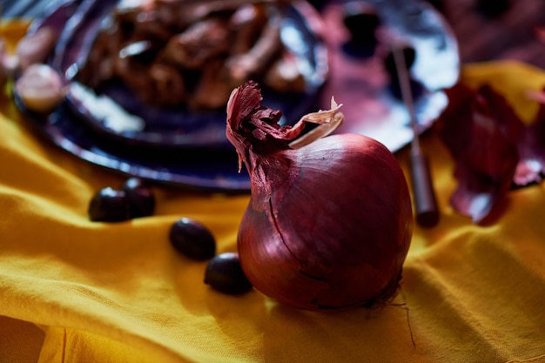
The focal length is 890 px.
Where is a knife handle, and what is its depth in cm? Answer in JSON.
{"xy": [423, 191], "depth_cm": 47.3}
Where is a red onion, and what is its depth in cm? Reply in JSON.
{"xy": [319, 210], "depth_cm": 37.9}
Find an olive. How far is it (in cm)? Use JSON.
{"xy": [226, 274], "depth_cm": 43.4}
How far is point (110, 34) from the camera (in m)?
0.587
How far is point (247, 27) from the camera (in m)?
0.582
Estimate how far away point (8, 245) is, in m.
0.448
